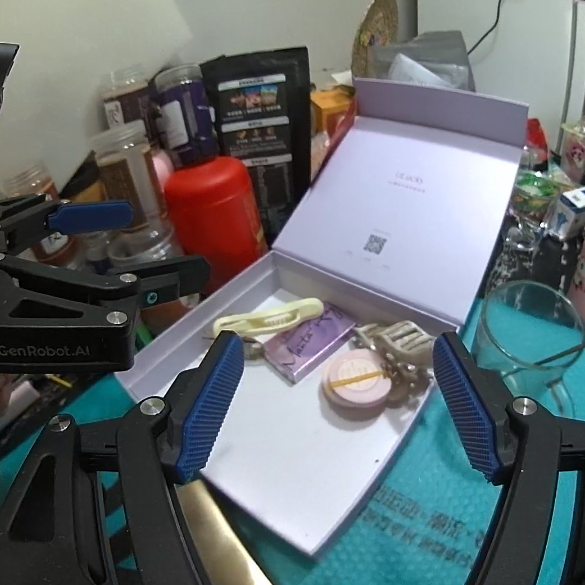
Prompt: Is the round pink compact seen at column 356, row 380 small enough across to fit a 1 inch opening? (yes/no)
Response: No

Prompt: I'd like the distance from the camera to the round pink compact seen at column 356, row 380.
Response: 10.5 inches

